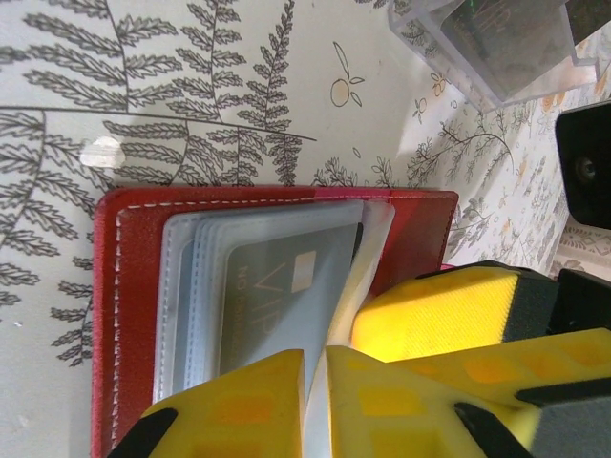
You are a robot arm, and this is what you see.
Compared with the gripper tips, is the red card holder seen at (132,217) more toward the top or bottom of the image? top
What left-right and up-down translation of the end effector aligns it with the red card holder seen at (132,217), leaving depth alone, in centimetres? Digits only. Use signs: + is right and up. (-3.5, 4.4)
